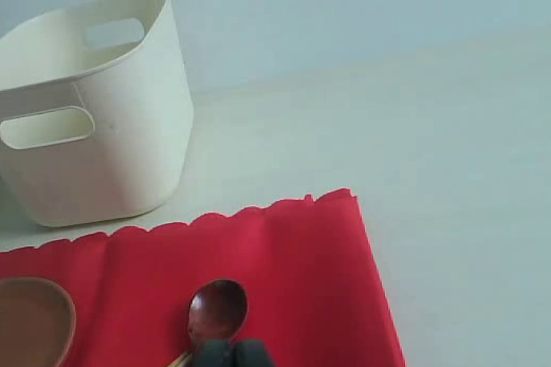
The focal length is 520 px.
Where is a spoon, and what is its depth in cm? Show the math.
Pixel: (219, 309)
Edge pixels: (188, 314), (246, 314)
Span in pixels = 246 - 188 = 58 px
True span ≈ 4.0 cm
Distance from the camera = focal length × true span / span in pixels = 520 × 4.0 / 58 = 35.9 cm
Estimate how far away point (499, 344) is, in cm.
29.8
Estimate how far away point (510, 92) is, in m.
0.512
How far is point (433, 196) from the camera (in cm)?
41.4
